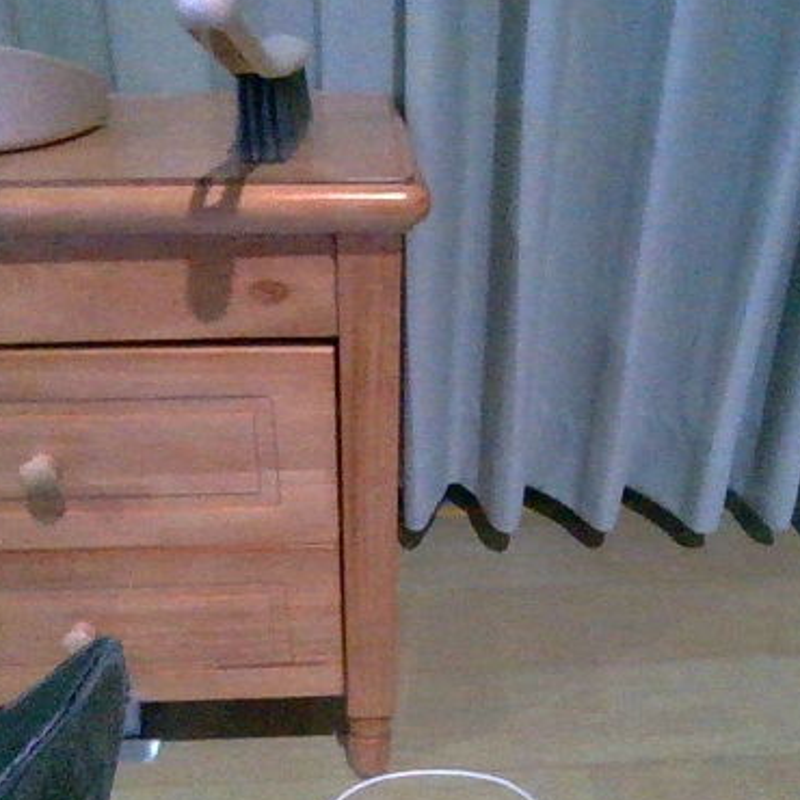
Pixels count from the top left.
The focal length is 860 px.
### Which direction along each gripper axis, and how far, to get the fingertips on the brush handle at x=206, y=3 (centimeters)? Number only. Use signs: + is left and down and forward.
10.7, -6.1, 41.9

